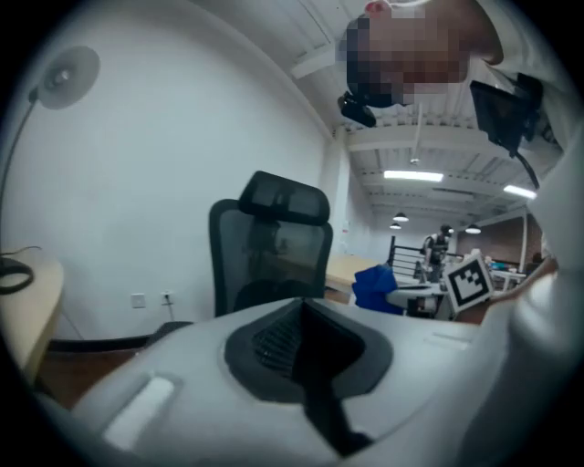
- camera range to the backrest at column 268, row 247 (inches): 17.5
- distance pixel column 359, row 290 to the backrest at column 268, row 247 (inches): 11.6
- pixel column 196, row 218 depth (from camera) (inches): 28.3
